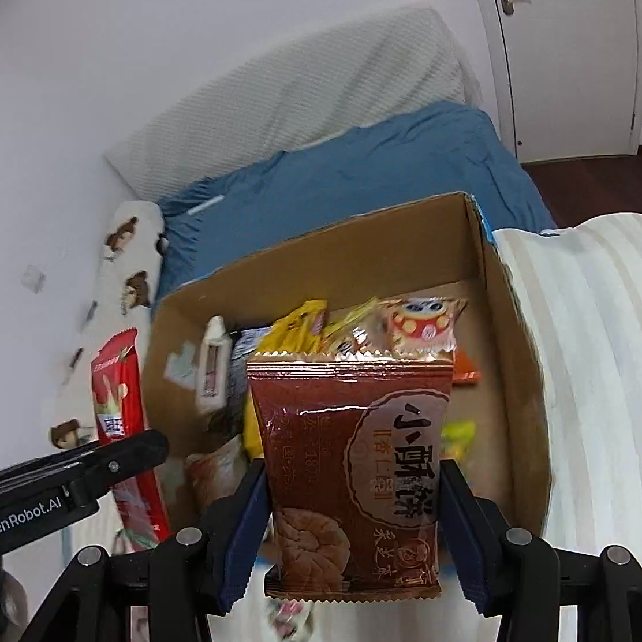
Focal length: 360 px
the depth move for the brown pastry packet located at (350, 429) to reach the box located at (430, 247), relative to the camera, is farther
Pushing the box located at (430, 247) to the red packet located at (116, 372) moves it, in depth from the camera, closer
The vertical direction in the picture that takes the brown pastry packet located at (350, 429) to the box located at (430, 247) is up.
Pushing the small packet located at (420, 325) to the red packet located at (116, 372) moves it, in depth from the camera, closer
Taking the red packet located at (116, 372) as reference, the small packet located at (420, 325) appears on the right side in the photo.
